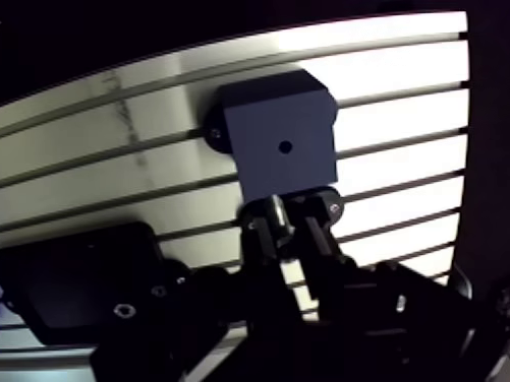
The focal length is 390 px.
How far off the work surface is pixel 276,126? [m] Its height is 0.070 metres.
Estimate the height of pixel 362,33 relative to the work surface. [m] It's 0.000 metres up.
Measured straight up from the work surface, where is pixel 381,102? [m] It's 0.000 metres up.
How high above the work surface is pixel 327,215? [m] It's 0.021 metres up.
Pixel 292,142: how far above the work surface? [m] It's 0.070 metres up.
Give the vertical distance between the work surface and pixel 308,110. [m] Its height is 0.070 metres.
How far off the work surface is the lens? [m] The camera is at 0.322 metres.
